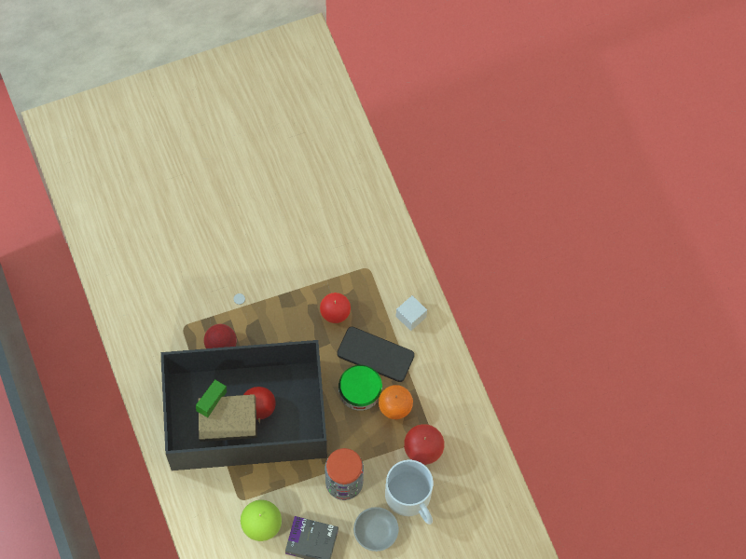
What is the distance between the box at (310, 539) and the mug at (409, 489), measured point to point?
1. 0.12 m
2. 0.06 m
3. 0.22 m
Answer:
3. 0.22 m
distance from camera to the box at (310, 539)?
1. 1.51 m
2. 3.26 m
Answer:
2. 3.26 m
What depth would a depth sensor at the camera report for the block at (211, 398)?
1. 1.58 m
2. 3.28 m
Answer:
2. 3.28 m
